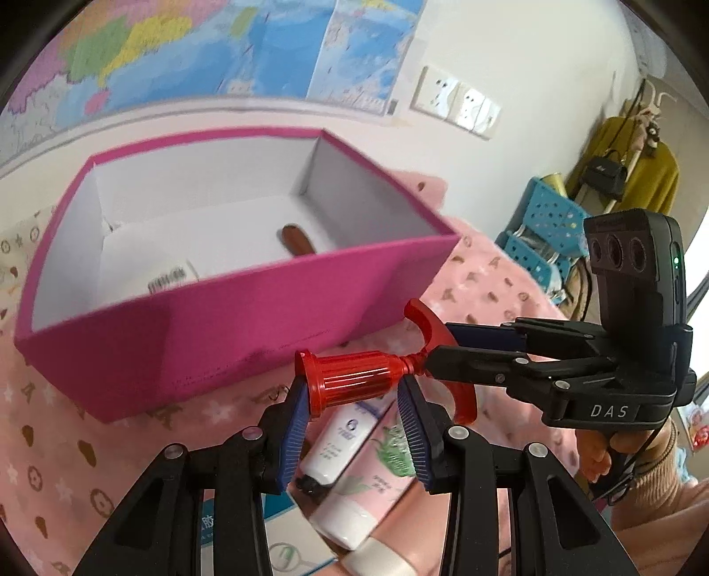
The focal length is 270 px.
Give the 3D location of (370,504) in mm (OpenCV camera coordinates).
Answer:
(8, 103, 118)

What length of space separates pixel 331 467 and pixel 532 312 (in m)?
0.33

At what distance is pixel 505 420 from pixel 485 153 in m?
0.55

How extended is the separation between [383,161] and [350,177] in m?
0.17

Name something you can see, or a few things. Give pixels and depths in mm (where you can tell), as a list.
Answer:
- ribbed handle (354, 381): 134 mm
- blue-white carton (283, 549)
- pink box (248, 319): 129 mm
- small white packet (170, 279): 141 mm
- pink tube (372, 487): 126 mm
- white tube (341, 443): 149 mm

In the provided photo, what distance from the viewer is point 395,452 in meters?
0.15

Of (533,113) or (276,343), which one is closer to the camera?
(276,343)

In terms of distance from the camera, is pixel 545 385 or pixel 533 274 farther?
pixel 533 274

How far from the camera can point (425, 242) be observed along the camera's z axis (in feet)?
0.55

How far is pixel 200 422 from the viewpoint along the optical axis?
0.482 ft

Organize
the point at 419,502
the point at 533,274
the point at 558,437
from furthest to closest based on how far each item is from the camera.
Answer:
the point at 533,274, the point at 558,437, the point at 419,502

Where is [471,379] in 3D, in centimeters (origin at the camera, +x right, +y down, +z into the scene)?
(6.0, 3.5, 13.0)

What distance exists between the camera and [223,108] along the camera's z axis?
22.7 centimetres

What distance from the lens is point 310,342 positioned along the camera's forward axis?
0.615 ft

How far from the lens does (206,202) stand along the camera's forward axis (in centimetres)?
28.0

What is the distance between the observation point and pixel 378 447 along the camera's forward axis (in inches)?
5.96

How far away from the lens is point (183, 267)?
0.490ft

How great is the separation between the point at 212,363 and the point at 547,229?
2.943 ft
